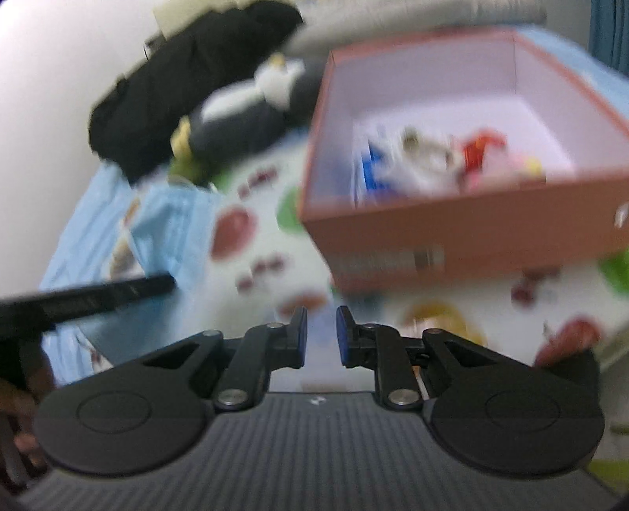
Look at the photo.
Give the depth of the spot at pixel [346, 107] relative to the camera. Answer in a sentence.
The depth is 42.6 cm.
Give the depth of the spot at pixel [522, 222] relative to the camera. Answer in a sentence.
The depth is 16.3 cm.
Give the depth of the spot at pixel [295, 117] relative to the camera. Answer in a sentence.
The depth is 48.5 cm.
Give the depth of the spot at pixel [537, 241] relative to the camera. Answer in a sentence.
The depth is 17.6 cm.
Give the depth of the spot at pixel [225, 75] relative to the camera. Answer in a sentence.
The depth is 55.0 cm.
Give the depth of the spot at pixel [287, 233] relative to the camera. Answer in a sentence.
The depth is 36.0 cm.
